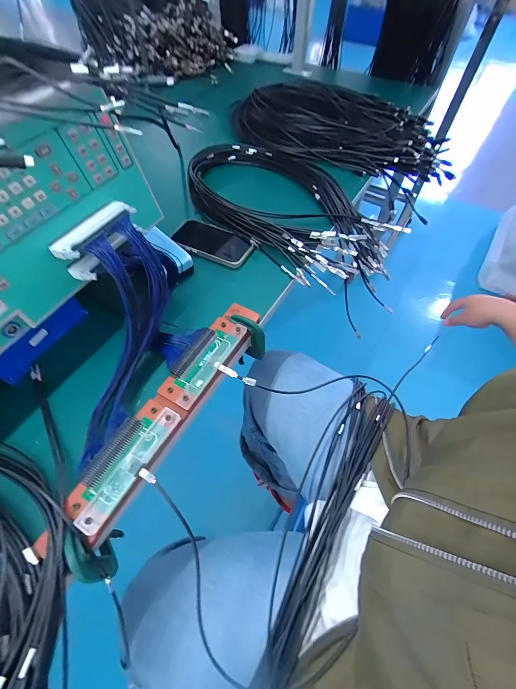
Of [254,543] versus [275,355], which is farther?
[275,355]

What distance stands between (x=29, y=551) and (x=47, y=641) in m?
0.076

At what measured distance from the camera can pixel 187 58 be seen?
94.1 cm

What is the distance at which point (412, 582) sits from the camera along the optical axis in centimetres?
19.6

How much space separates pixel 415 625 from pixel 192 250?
1.735ft

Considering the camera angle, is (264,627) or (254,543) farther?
(254,543)

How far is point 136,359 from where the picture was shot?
1.280 ft

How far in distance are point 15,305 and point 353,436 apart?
0.466 metres

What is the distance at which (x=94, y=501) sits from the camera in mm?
307

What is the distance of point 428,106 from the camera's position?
3.025 feet

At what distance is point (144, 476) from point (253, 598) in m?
0.236

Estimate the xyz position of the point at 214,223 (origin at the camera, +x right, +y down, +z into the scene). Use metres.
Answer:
(-0.082, -0.230, 0.576)

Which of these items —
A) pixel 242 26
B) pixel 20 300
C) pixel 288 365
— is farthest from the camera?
pixel 242 26

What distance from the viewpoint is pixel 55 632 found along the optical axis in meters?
0.276

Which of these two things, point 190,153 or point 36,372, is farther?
point 190,153

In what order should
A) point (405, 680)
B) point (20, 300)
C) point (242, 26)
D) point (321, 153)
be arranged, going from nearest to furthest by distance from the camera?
1. point (405, 680)
2. point (20, 300)
3. point (321, 153)
4. point (242, 26)

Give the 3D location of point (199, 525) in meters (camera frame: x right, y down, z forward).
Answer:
(-0.164, 0.506, 0.843)

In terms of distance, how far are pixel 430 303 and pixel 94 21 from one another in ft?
5.748

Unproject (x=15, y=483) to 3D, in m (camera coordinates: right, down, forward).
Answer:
(-0.268, 0.154, 0.334)

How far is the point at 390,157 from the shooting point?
2.213 ft

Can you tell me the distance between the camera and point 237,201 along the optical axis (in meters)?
0.701

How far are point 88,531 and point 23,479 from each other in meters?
0.110

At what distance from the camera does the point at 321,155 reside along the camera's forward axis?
2.288 ft
